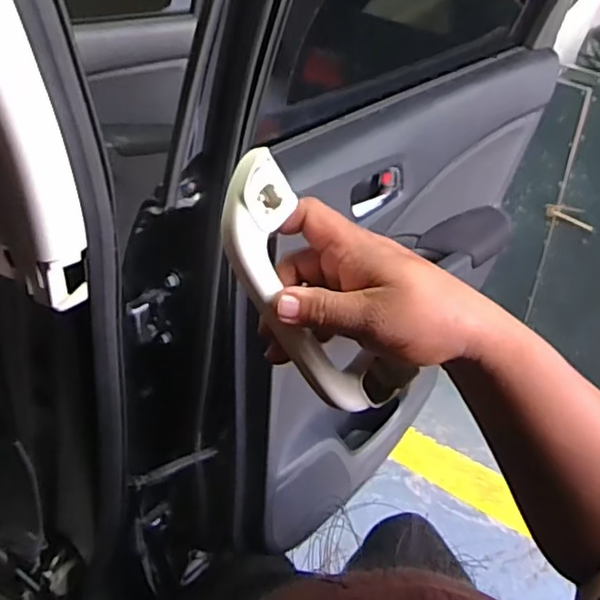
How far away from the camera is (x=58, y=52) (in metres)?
0.451

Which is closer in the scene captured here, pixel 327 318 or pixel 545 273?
pixel 327 318

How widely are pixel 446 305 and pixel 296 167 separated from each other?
1.319 ft

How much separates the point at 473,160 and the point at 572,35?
38.61 inches

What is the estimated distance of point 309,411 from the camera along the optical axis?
3.146 feet

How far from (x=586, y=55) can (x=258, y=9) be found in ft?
4.871

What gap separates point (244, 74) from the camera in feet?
1.858

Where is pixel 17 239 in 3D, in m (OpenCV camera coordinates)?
(-0.257, -0.055, 0.560)

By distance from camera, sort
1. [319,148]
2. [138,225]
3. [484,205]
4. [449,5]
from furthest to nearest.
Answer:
[449,5], [484,205], [319,148], [138,225]

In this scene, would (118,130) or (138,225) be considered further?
(118,130)

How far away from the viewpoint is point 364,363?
16.91 inches

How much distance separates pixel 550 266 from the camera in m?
1.927

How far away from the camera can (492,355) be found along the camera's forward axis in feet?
1.226

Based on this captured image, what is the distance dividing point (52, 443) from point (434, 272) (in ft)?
1.939

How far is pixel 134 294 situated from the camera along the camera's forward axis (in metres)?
0.737

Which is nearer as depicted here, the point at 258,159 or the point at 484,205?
the point at 258,159

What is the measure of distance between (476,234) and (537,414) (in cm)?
72.6

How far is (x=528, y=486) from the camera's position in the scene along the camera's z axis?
1.432ft

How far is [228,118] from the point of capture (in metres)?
0.595

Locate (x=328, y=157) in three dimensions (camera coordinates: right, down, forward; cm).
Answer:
(3.5, -17.4, 75.3)

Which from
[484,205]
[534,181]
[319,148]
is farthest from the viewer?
[534,181]

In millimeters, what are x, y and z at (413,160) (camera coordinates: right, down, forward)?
(159, -195, 861)

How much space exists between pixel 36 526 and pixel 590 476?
21.14 inches
